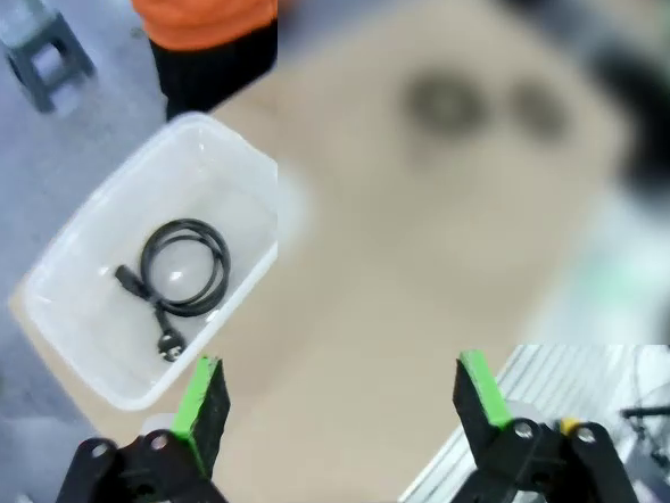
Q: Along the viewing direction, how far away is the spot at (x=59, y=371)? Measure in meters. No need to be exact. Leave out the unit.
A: 0.47
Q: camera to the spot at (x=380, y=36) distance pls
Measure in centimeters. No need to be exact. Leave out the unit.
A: 73
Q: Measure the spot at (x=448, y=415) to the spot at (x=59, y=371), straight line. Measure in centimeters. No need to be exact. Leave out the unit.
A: 55
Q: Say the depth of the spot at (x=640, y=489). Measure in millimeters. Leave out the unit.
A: 613
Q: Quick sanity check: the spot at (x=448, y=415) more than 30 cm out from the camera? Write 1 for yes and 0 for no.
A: 1
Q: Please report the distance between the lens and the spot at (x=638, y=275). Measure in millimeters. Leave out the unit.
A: 829
